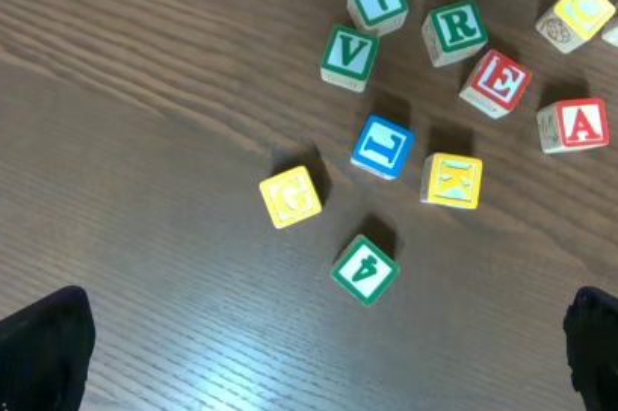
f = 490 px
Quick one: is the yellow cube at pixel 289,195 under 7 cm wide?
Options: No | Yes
Yes
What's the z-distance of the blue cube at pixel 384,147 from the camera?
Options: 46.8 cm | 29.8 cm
29.8 cm
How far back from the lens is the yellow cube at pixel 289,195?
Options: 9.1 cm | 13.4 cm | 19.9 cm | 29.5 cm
29.5 cm
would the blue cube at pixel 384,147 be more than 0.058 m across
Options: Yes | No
No
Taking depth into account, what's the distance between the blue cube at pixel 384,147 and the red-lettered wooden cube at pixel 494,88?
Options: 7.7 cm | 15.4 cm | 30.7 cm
7.7 cm
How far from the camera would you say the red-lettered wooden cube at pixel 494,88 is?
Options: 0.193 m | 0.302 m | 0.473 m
0.302 m
